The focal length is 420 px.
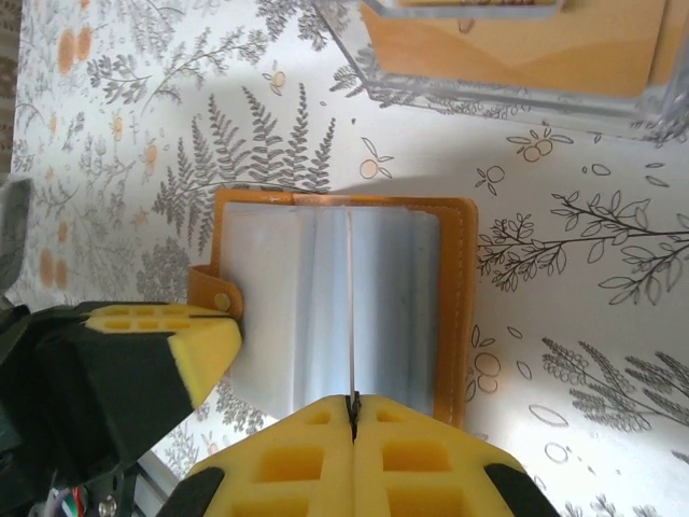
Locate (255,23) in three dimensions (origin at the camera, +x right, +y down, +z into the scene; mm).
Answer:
(-47, -121, 215)

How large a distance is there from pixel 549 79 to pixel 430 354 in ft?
0.30

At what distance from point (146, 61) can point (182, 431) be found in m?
0.24

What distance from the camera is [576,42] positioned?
0.338 ft

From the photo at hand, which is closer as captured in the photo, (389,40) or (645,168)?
(645,168)

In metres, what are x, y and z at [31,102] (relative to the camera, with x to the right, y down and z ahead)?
(-0.330, -0.162, 0.434)

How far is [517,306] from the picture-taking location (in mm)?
136

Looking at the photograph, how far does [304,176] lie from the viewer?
7.64 inches

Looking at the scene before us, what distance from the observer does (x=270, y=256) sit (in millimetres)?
192

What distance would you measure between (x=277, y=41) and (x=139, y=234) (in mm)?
166

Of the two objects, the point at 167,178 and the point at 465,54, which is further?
the point at 167,178

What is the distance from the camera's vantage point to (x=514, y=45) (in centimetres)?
11.4

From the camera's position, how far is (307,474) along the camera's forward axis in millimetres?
72

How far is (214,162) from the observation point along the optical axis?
237mm

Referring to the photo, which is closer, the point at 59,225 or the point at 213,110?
the point at 213,110

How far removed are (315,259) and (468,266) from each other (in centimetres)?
6.2

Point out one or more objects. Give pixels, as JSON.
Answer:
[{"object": "clear tray", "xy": [507, 92]}, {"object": "thin clear sleeve leaf", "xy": [351, 312]}]

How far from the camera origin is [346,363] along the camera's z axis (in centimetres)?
15.8
